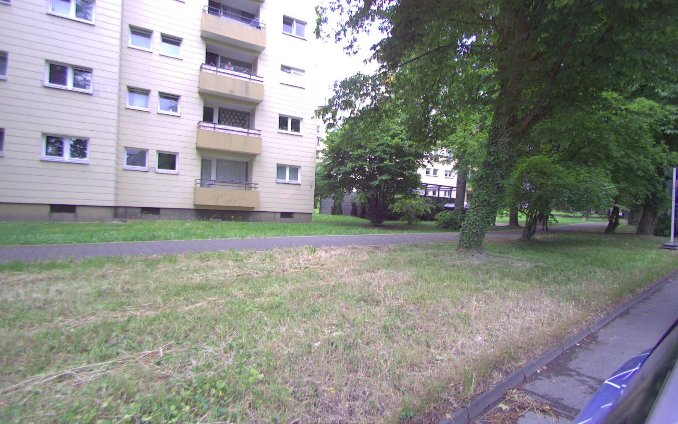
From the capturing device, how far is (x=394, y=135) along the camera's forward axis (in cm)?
1816

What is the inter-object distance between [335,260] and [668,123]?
15011mm

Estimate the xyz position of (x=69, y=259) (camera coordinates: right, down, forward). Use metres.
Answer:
(-4.69, 0.88, 6.21)

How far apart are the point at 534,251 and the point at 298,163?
507 inches

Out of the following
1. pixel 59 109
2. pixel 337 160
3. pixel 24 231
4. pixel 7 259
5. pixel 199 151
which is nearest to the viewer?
pixel 7 259

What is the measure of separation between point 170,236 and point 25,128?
25.9 feet

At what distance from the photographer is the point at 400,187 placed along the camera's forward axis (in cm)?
1780

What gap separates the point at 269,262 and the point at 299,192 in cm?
1309

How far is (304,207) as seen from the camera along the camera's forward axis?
19.8 metres

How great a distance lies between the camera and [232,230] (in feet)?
42.2

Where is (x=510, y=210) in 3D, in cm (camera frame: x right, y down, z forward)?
(562, 7, 1117)

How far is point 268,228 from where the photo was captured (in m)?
14.3

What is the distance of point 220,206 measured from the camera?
17.6 meters

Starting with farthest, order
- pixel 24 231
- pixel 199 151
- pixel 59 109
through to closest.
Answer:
pixel 199 151
pixel 59 109
pixel 24 231

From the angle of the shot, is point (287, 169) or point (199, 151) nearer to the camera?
point (199, 151)

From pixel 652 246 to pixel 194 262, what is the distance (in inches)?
634

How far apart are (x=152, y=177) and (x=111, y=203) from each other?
2411 mm

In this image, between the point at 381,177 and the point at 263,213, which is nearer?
the point at 381,177

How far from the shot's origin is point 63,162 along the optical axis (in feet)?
43.7

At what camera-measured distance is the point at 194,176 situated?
1702 cm

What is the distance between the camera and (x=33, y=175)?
1295cm

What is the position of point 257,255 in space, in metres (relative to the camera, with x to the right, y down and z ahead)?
(-1.67, 1.00, 7.60)
